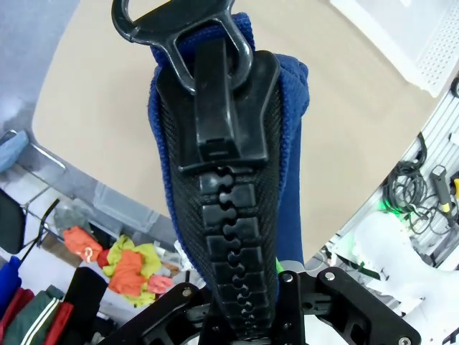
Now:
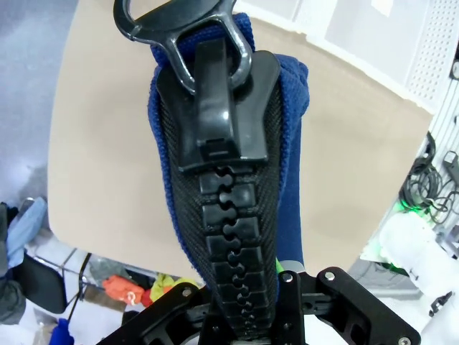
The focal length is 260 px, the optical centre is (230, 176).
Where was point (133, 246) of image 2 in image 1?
[109, 161]
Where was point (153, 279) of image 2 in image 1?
[114, 240]
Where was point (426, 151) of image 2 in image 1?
[416, 157]
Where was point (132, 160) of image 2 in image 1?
[136, 65]
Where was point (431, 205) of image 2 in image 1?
[412, 212]
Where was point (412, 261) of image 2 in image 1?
[385, 260]
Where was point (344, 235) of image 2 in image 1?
[325, 206]
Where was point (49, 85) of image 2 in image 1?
[63, 22]
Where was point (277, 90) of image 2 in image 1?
on the gripper
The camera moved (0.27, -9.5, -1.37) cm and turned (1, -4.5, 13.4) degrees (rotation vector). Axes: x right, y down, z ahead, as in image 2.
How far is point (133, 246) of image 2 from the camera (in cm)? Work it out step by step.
Match in image 1: (109, 161)
Lens distortion: too large to triangulate
Depth by eye ≈ 41.4 cm
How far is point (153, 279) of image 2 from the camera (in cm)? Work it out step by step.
Match in image 1: (114, 240)
Lens distortion: too large to triangulate
Depth by eye ≈ 150.6 cm
